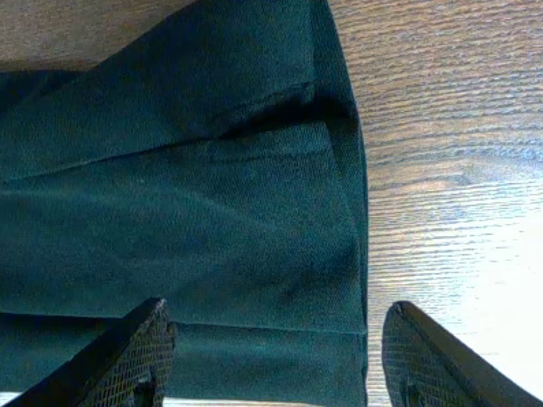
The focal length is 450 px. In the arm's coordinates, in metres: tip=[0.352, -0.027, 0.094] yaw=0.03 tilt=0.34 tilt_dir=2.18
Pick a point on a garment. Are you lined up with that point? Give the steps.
Garment: pixel (66, 194)
Spot straight below the gripper: (318, 217)
Gap right in the picture ≈ -0.116 m
Gap up in the picture ≈ 0.002 m
Picture right, in the arm's axes = (cos(yaw), sin(yaw)) = (cos(0.03), sin(0.03)) = (1.000, 0.030)
Picture up, in the arm's axes = (-sin(yaw), cos(yaw)) = (-0.030, 1.000)
Move = gap right · picture right + gap up · picture up = -0.116 · (1.000, 0.030) + 0.002 · (-0.030, 1.000) = (-0.116, -0.001) m
Target = tip + move = (0.352, -0.027) + (-0.116, -0.001) = (0.236, -0.028) m
Distance to move = √((-0.116)² + (-0.001)²) = 0.116 m
Lined up (within 0.02 m)? 0.116 ≥ 0.02, so no
